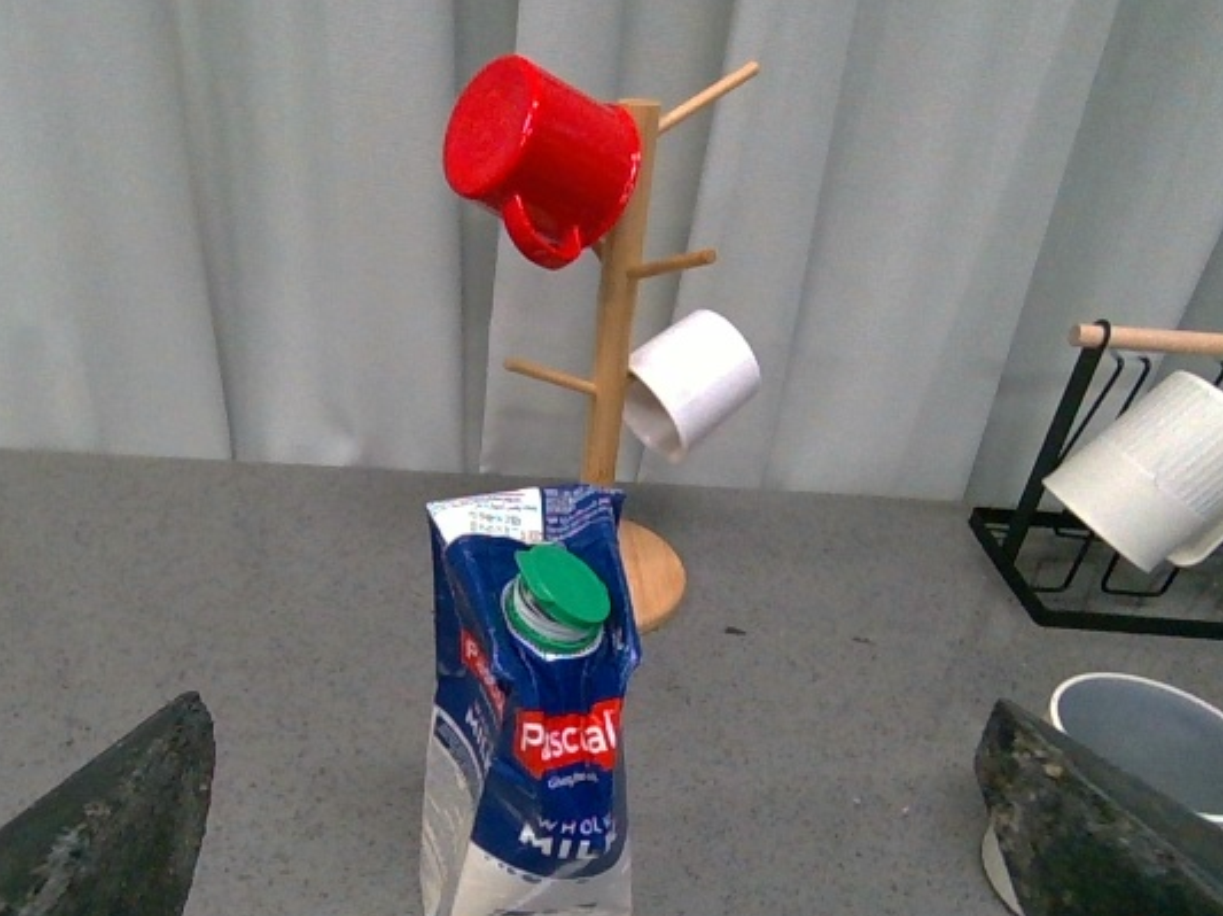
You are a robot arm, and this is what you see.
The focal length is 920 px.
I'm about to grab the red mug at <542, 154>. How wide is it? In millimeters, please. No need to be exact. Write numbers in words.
Ninety-three millimetres
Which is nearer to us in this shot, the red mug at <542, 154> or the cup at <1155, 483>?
The red mug
